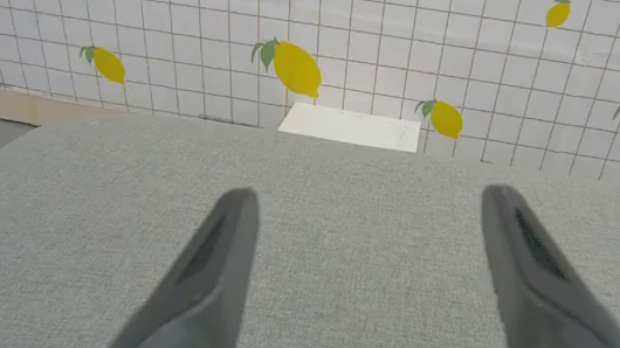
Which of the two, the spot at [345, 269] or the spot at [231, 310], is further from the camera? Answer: spot at [345, 269]
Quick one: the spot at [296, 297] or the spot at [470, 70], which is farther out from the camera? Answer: spot at [470, 70]
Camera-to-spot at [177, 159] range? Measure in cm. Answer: 41.6
